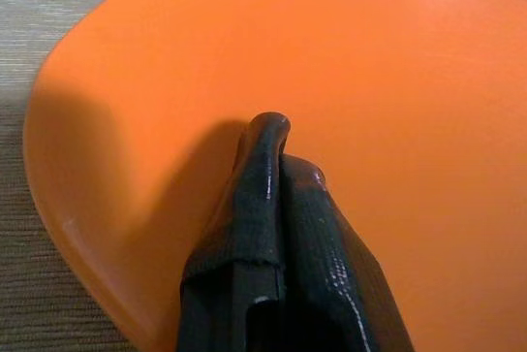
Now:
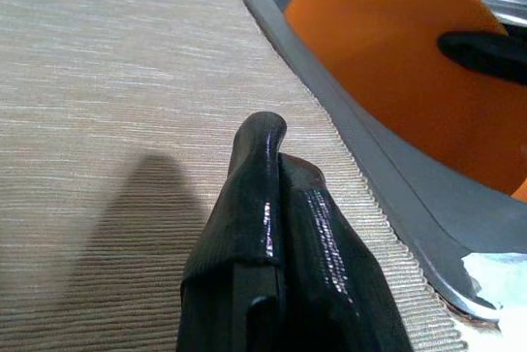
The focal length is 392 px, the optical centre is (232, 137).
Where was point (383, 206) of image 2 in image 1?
out of view
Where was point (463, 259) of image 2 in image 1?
out of view
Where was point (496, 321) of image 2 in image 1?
out of view
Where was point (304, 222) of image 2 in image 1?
on the gripper
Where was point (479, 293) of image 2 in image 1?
out of view
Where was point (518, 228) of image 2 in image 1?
out of view
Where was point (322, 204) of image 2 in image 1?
on the gripper
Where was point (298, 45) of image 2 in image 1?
out of view
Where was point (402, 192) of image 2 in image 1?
out of view
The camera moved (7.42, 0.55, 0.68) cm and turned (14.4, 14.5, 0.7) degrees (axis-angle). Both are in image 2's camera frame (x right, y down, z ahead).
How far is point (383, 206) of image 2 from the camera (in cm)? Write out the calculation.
Same point in image 1: out of view, so can't triangulate
Depth by eye ~ 14.2 cm
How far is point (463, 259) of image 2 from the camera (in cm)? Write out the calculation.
Same point in image 1: out of view, so can't triangulate
Depth by eye ~ 12.7 cm
